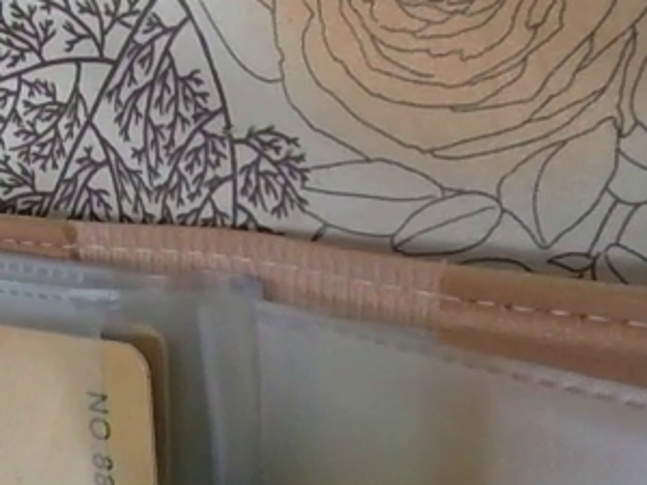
Operator: how far between pixel x=167, y=350 and the card holder at x=253, y=264
Give it in cm. Number only.
Robot: 1.6
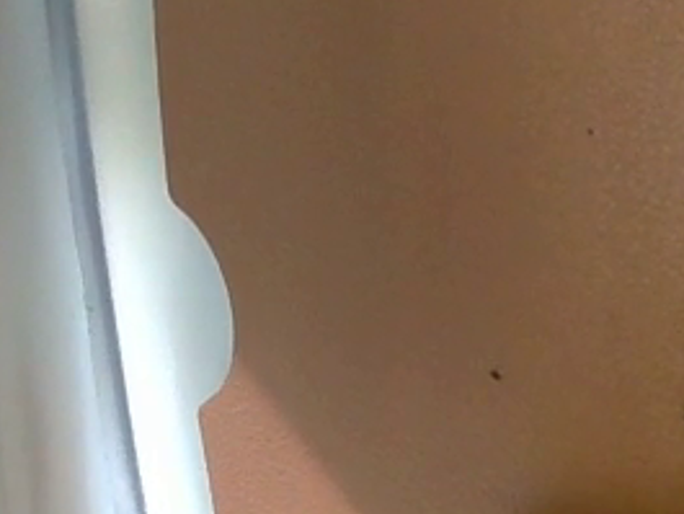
Operator: how far between pixel x=246, y=334 and pixel x=396, y=47
Give it in cm. Number only.
Robot: 3.5
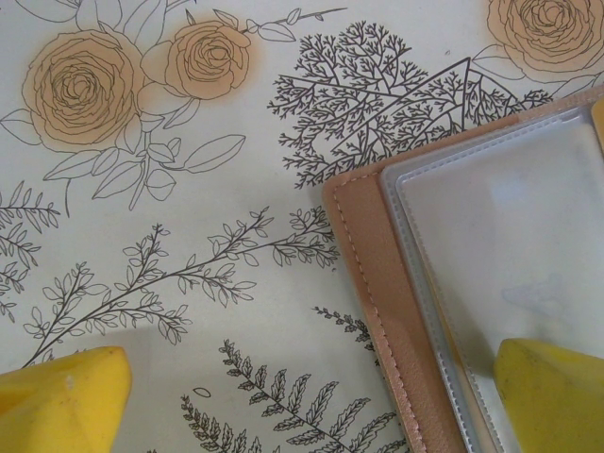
Operator: how far between pixel x=578, y=117 and the floral table at x=142, y=236
Give it in cm. Number only.
Robot: 13.4
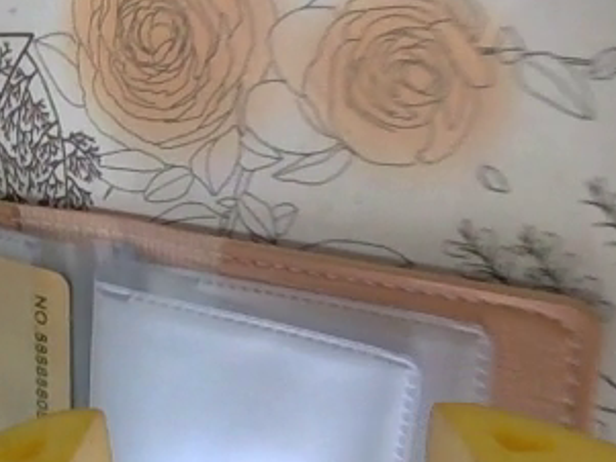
Operator: how far between the pale sleeve at x=234, y=395 and pixel x=187, y=401
Give it in cm. Number only.
Robot: 0.9
